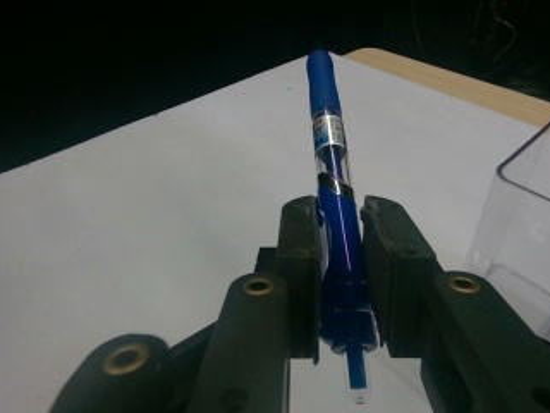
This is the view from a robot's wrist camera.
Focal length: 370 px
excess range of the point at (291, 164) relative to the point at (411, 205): 5.2 centimetres
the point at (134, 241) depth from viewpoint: 26.9 centimetres
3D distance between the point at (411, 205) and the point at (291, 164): 10.6 centimetres
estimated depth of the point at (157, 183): 31.7 centimetres
